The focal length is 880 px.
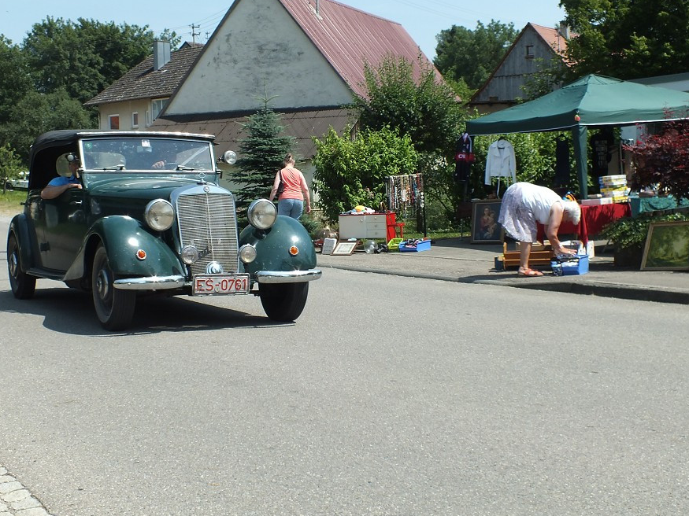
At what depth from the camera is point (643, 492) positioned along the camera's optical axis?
3.93m

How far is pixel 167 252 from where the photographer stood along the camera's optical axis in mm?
7928

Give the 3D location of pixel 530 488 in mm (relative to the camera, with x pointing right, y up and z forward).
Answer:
(827, -1029, 3986)

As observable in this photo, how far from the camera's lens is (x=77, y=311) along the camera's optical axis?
9.68 meters

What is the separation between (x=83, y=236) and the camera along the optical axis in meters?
9.00

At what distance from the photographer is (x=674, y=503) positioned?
12.4ft

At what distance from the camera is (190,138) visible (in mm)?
10011

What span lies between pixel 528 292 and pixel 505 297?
0.72 metres

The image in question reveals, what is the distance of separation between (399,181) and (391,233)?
2.29m

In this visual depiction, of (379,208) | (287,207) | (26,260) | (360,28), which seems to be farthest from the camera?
(360,28)

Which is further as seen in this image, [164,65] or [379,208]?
[164,65]

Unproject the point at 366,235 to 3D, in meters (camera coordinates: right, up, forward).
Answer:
(0.43, 0.44, 17.16)

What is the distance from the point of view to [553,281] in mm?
11452

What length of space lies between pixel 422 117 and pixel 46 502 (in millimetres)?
19796

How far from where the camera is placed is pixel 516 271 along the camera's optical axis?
1277cm

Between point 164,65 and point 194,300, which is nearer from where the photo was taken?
point 194,300

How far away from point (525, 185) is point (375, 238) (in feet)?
17.8

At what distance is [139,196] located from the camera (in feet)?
27.5

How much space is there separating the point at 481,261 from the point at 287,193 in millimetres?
3439

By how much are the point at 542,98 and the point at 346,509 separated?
564 inches

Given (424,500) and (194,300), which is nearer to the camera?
(424,500)

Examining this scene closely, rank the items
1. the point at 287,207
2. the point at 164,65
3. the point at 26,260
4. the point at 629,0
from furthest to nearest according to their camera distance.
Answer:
the point at 164,65
the point at 629,0
the point at 287,207
the point at 26,260

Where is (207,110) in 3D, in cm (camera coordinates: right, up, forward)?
(-604, 651, 3858)
